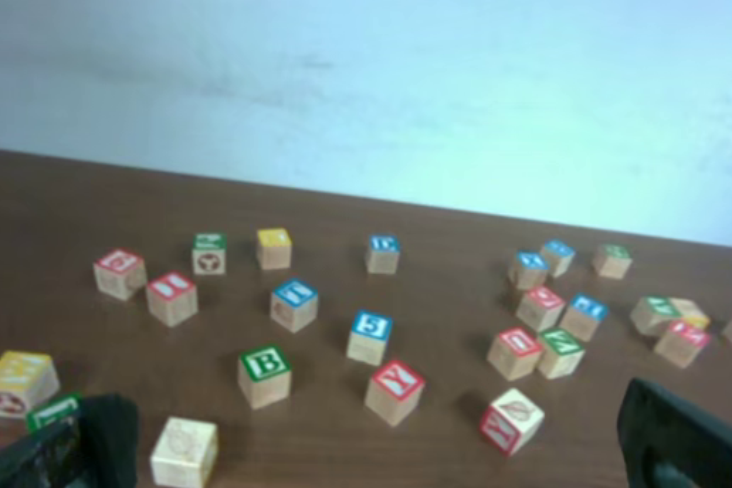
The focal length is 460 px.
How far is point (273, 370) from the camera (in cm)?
33.5
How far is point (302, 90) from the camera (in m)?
0.576
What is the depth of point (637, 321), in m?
0.494
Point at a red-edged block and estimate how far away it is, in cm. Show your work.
Location: (396, 382)
Edges: (377, 412), (412, 369)
Size in pixels = √((412 − 377)² + (412 − 369)²) = 55 px
Physical size ≈ 4.1 cm
Depth = focal length × physical size / size in pixels = 460 × 4.1 / 55 = 34.3 cm
